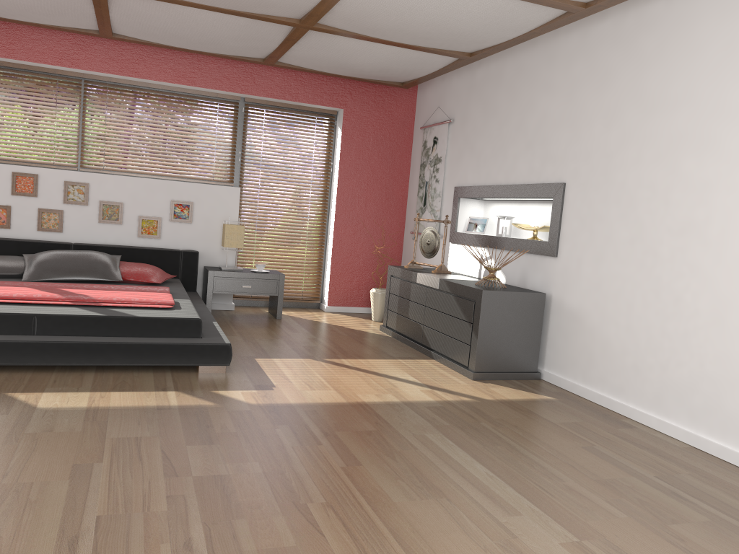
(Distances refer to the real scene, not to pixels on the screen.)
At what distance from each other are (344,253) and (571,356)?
3071mm

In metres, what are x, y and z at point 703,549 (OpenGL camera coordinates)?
(1.13, -0.92, -2.16)

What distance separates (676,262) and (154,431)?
2781 mm

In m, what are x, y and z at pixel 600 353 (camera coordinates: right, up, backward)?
(1.43, -0.47, -3.96)

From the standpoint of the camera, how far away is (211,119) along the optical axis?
634 cm

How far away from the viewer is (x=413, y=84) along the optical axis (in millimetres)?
6316

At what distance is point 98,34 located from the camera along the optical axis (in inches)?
214

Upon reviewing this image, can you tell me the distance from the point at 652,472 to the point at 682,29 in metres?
2.36

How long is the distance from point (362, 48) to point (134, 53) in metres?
2.22

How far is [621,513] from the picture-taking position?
7.82ft

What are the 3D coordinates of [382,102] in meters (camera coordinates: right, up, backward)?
(0.14, 1.83, -6.68)

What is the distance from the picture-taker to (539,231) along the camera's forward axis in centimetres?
485

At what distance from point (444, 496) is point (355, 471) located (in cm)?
38

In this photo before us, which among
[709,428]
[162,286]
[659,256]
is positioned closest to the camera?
[709,428]

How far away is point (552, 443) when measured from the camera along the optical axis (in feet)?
10.2

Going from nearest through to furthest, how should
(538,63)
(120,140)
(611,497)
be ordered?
(611,497), (538,63), (120,140)

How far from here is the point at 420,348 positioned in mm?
5050

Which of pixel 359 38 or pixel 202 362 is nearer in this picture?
pixel 202 362

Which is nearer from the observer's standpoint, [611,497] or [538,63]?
[611,497]

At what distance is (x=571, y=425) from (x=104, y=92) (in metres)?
5.00

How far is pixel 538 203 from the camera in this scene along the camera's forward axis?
5.07 m

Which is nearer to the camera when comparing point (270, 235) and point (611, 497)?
point (611, 497)

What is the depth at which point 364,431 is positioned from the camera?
3.06 m
